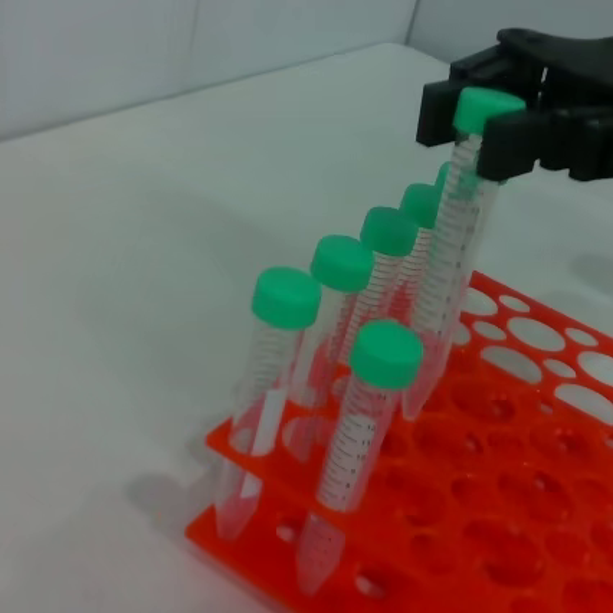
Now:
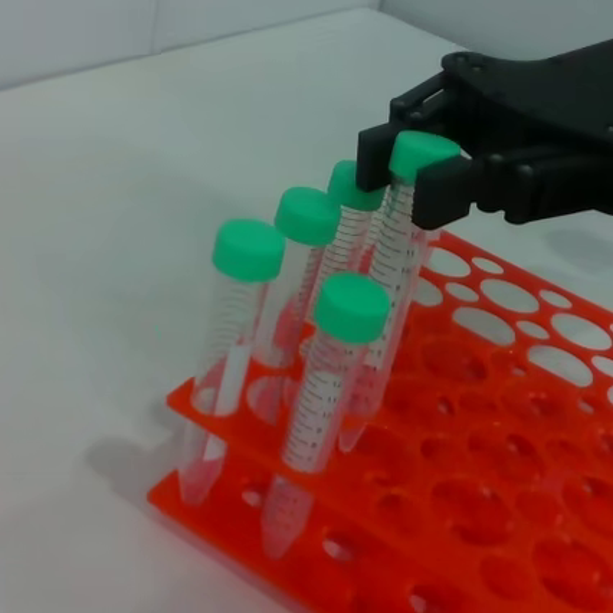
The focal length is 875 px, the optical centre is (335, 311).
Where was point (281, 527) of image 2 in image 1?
[315, 564]
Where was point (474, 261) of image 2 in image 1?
[501, 299]
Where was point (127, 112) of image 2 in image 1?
[162, 151]
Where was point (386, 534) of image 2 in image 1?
[418, 573]
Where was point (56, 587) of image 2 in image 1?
out of view
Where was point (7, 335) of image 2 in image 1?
[51, 372]
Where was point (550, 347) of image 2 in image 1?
[577, 385]
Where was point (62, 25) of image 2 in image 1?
[101, 68]
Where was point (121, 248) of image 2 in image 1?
[158, 285]
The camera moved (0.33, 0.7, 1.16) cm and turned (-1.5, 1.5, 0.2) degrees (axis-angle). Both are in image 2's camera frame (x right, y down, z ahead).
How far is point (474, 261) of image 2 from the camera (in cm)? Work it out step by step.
Same point in image 1: (501, 299)
Lens distortion: small
Corrected for the turn = (501, 299) rotated by (1.5, -1.5, -0.2) degrees = (477, 276)
Shift in y = 276 - 261 = 15 px
Pixels from centre = 276 - 311 = -35 px
Depth = (focal length · move down - pixels from centre · move ahead) / shift = (875 · 0.7 - (-35) · 1.16) / 15 = (612.5 - (-40.6)) / 15 = 653.1 / 15 = 43.5 cm
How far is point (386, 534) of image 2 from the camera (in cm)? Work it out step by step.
Same point in image 1: (418, 573)
Lens distortion: small
Corrected for the turn = (418, 573) rotated by (1.5, -1.5, -0.2) degrees = (395, 547)
Shift in y = 547 - 534 = 13 px
Pixels from centre = 547 - 311 = 236 px
Depth = (focal length · move down - pixels from centre · move ahead) / shift = (875 · 0.7 - 236 · 1.16) / 13 = (612.5 - 273.76) / 13 = 338.74 / 13 = 26.1 cm
